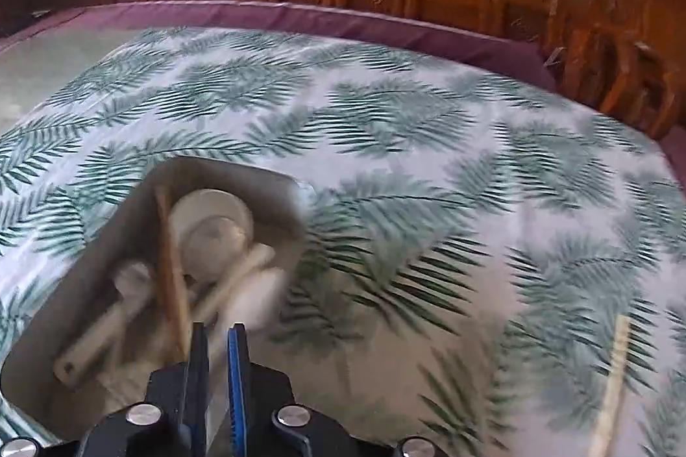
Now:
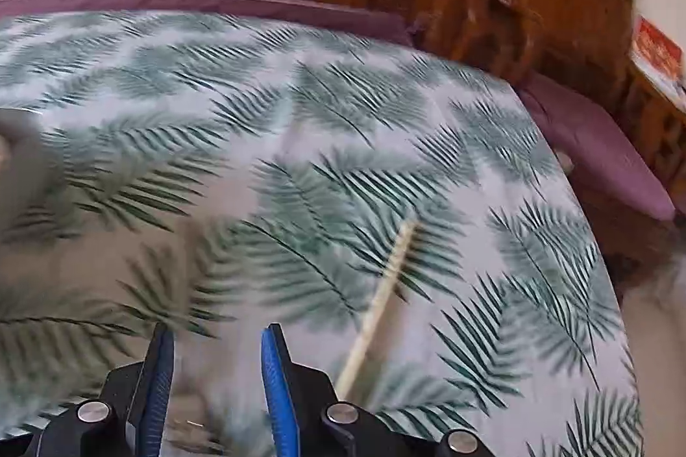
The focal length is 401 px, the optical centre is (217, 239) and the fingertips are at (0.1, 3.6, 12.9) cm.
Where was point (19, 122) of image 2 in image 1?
[275, 190]
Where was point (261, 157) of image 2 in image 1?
[509, 242]
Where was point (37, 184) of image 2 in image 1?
[295, 265]
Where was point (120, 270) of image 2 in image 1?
[417, 382]
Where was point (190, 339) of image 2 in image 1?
[488, 451]
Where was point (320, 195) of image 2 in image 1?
[563, 289]
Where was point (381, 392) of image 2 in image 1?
out of view
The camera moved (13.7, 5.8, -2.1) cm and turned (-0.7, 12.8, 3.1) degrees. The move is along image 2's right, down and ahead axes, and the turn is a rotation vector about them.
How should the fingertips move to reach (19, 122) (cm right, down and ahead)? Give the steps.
Match in image 1: (275, 190)
Lens distortion: too large to triangulate
Depth by eye ≈ 29.2 cm
Right of the camera ≈ -16.3 cm
Down from the camera ≈ -9.6 cm
From the fingertips = (right, down, depth) − fingertips = (-16.3, -9.6, 29.2) − (0.1, 3.6, 12.9) = (-16.4, -13.2, 16.3) cm
Would the fingertips close on that exact spot? no
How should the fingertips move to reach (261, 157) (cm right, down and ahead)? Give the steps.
Match in image 1: (509, 242)
Lens distortion: too large to triangulate
Depth by eye ≈ 33.1 cm
Right of the camera = (x − centre x) × depth ÷ focal length = (261 − 217) × 33.1 ÷ 401 = 3.6 cm
Down from the camera = (y − centre y) × depth ÷ focal length = (157 − 239) × 33.1 ÷ 401 = -6.8 cm
From the fingertips = (right, down, depth) − fingertips = (3.6, -6.8, 33.1) − (0.1, 3.6, 12.9) = (3.5, -10.4, 20.2) cm
Would the fingertips close on that exact spot? no
